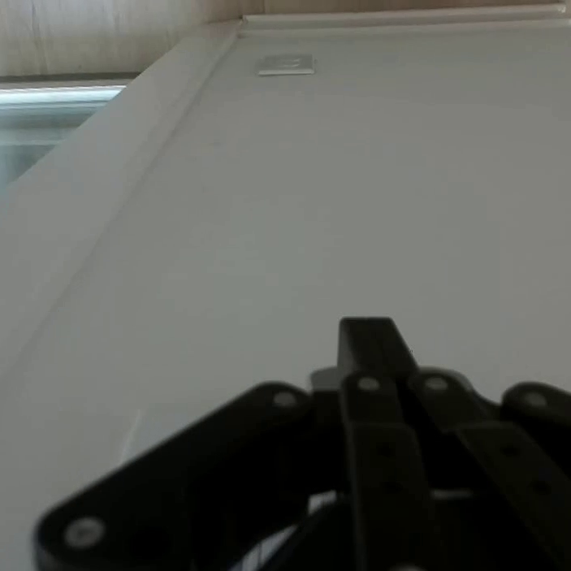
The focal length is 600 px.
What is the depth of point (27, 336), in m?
0.266
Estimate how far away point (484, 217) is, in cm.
35.9
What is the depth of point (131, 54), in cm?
123.1
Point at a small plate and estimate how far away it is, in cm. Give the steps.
Location: (286, 65)
Endpoints: (257, 66), (313, 64)
Span in the image = √((313 - 257)² + (66 - 64)²) = 56 px
Real span ≈ 7.4 cm
Distance = focal length · real span / span in the image = 600 · 7.4 / 56 = 79.3 cm
